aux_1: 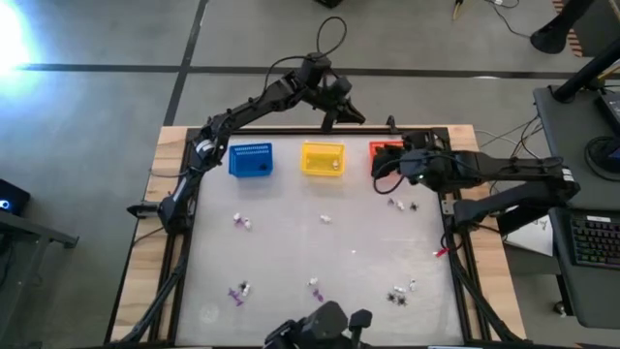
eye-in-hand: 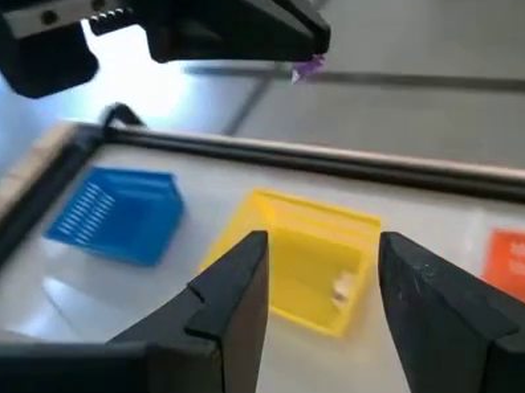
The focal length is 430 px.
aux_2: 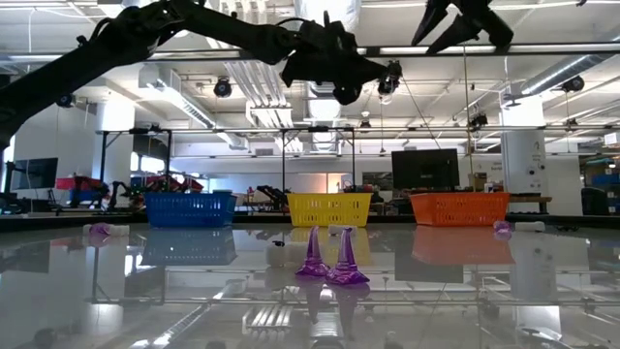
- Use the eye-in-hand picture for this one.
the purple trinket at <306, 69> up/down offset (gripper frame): 1.4 in up
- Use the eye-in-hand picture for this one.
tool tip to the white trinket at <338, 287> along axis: 9.9 in
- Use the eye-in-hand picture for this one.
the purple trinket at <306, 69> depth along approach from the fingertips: 3.6 in
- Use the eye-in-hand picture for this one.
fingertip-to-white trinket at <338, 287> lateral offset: 1.3 in right
